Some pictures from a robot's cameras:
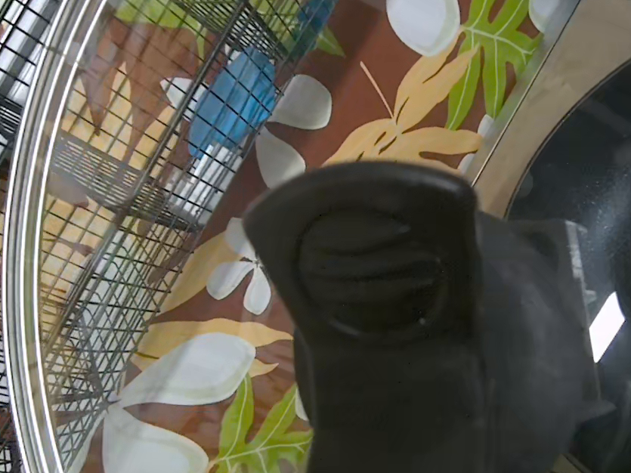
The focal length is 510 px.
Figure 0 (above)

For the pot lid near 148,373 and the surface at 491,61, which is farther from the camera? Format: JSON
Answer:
{"value": "surface at 491,61"}
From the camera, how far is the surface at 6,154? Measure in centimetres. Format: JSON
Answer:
{"value_cm": 36.2}
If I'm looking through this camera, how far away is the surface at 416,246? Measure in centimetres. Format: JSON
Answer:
{"value_cm": 7.1}
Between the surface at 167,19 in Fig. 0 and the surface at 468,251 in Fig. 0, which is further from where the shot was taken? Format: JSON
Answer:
{"value": "surface at 167,19 in Fig. 0"}
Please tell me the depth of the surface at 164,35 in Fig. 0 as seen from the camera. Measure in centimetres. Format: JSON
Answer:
{"value_cm": 41.2}
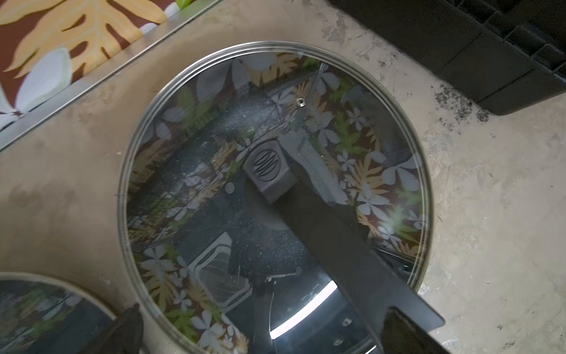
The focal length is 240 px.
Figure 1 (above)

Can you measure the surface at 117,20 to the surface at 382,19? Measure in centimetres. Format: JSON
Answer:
{"value_cm": 37.3}
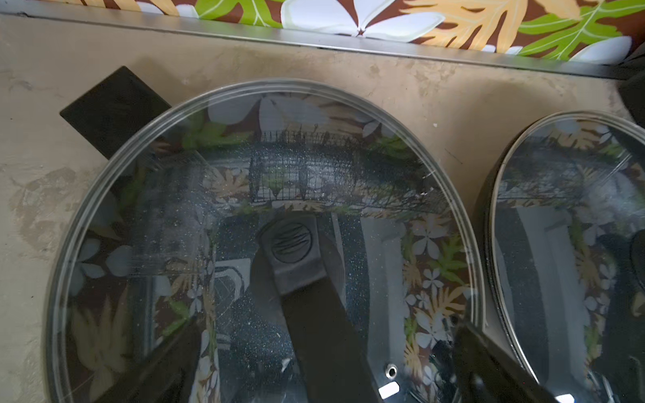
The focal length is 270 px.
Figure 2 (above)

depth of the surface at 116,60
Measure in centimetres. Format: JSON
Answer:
{"value_cm": 30.6}
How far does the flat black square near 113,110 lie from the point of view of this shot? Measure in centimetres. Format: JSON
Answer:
{"value_cm": 24.8}
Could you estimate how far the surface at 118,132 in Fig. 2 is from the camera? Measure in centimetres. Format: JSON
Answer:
{"value_cm": 24.5}
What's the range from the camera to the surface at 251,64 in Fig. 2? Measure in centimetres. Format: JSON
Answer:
{"value_cm": 33.2}
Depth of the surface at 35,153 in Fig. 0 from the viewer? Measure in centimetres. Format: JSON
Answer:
{"value_cm": 17.9}
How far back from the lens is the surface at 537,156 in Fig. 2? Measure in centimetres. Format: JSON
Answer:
{"value_cm": 27.6}
